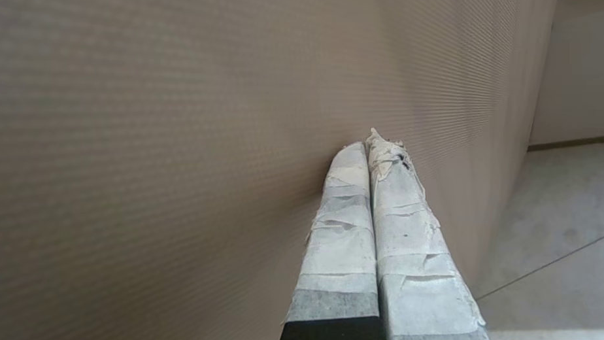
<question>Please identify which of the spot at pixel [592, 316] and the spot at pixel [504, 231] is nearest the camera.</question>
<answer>spot at pixel [592, 316]</answer>
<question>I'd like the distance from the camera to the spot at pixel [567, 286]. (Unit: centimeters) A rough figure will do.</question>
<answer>73</answer>
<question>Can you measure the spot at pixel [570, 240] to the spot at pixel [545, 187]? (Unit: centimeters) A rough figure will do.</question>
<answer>11</answer>
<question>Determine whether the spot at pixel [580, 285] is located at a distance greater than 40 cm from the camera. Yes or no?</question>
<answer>Yes</answer>
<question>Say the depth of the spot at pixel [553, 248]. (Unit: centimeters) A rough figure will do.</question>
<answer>76</answer>
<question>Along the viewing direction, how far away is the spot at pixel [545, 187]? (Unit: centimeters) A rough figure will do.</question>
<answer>80</answer>
